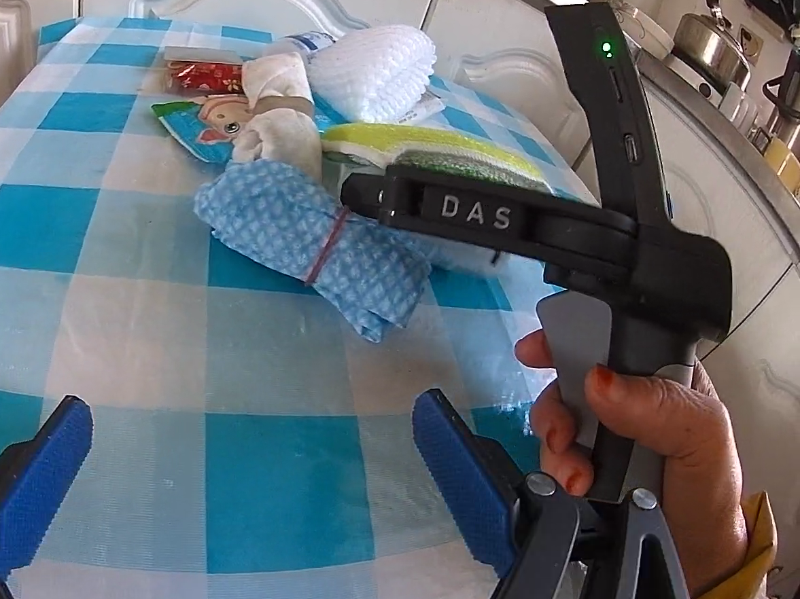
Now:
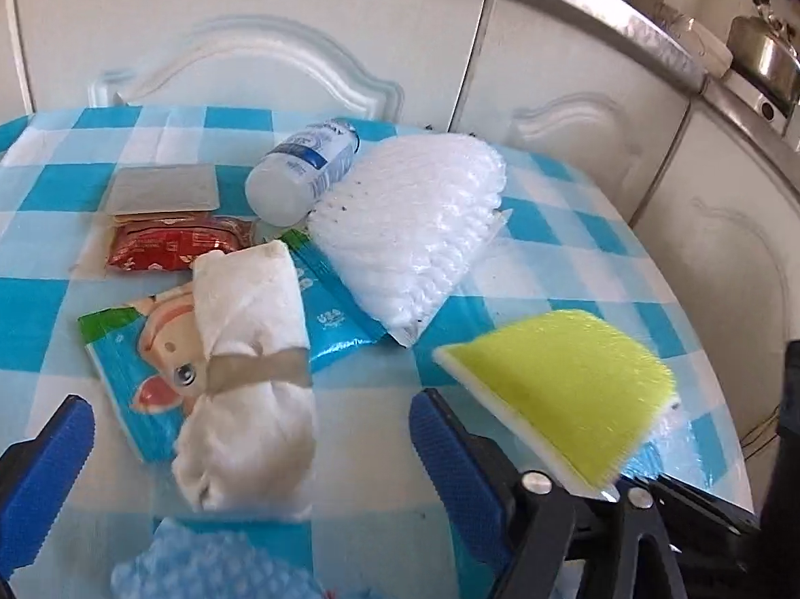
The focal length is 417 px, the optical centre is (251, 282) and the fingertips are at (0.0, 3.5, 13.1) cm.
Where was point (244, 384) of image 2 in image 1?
[280, 107]
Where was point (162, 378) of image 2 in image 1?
[216, 130]
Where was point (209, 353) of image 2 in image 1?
[255, 99]
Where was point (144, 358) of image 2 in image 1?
[202, 121]
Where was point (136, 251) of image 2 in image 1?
[193, 74]
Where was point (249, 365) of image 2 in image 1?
[282, 100]
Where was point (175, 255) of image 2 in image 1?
[219, 79]
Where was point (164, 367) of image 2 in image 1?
[216, 125]
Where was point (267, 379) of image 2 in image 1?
[293, 108]
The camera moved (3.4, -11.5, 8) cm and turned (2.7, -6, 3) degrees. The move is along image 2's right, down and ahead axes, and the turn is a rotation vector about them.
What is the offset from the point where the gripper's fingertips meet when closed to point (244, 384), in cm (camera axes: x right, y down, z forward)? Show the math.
Same point in image 1: (280, 107)
Lens distortion: small
Without the rotation = (280, 107) rotated by (-2.7, 6, -3) degrees = (315, 125)
Shift in y = 125 - 384 = -259 px
Pixels from centre = 125 - 282 = -157 px
Depth = (focal length * move down - pixels from centre * move ahead) / shift = (417 * (-11.5) - (-157) * 8) / (-259) = (-4795.5 - (-1256)) / (-259) = -3539.5 / (-259) = 13.7 cm
Right of the camera = (x - centre x) * depth / focal length = (244 - 251) * 13.7 / 417 = -0.2 cm
Down from the camera = (y - centre y) * depth / focal length = (384 - 282) * 13.7 / 417 = 3.4 cm
From the fingertips = (right, down, depth) - fingertips = (-0.2, 3.4, 13.7) - (0.0, 3.5, 13.1) = (-0.2, -0.1, 0.6) cm
If I closed now, would that point be between the fingertips? maybe
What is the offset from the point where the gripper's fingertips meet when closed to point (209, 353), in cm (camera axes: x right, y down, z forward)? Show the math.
Same point in image 1: (255, 99)
Lens distortion: too large to triangulate
Depth ≈ 13.5 cm
Right of the camera = (x - centre x) * depth / focal length = (209 - 251) * 13.5 / 417 = -1.4 cm
Down from the camera = (y - centre y) * depth / focal length = (353 - 282) * 13.5 / 417 = 2.3 cm
From the fingertips = (right, down, depth) - fingertips = (-1.4, 2.3, 13.5) - (0.0, 3.5, 13.1) = (-1.4, -1.2, 0.4) cm
If I closed now, would that point be between the fingertips? maybe
